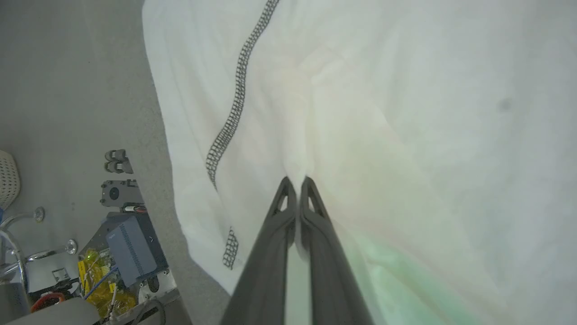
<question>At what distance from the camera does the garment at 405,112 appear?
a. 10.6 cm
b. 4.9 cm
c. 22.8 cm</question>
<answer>a</answer>
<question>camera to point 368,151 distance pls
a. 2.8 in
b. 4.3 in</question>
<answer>b</answer>
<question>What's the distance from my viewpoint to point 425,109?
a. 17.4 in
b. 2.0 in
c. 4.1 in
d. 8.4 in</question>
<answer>c</answer>
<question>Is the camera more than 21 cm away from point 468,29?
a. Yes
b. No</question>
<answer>b</answer>
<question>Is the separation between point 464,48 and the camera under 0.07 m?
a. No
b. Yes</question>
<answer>a</answer>
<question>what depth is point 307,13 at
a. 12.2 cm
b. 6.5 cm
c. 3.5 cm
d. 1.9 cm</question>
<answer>a</answer>
